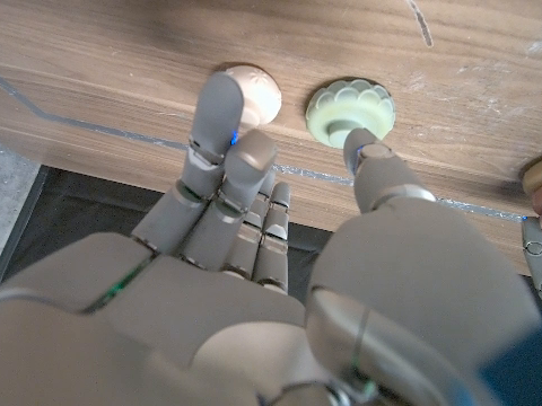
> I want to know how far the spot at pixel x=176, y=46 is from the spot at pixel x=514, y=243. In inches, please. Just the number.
20.4
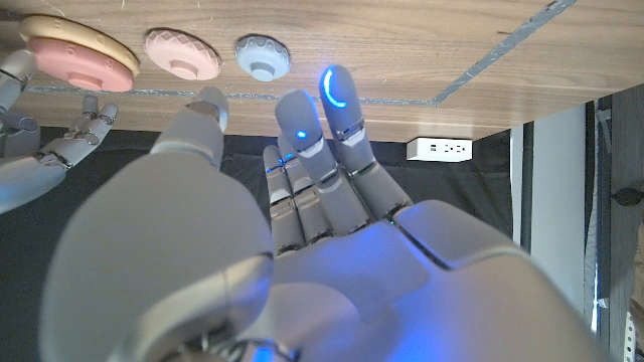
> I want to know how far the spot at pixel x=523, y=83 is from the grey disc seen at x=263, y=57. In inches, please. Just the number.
13.2
